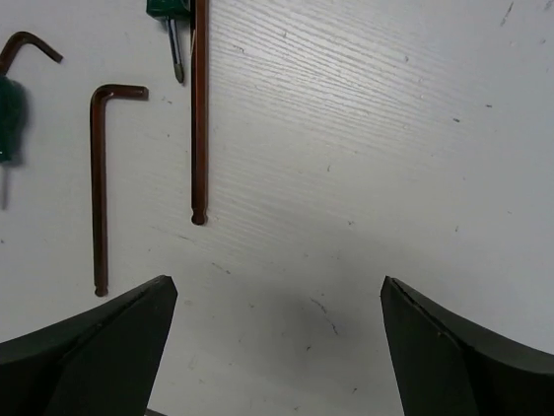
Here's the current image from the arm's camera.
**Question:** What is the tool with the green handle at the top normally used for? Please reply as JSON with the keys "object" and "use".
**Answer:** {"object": "screwdriver", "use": "turning screws to tighten or loosen them"}

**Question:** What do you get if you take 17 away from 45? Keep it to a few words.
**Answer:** It's 28.

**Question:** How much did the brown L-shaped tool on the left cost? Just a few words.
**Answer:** Can't tell from the photo.

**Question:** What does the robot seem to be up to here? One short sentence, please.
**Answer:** It seems to be holding its open gripper over a table with some hand tools, perhaps about to pick one up.

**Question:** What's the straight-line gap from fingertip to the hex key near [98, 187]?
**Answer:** 201 mm

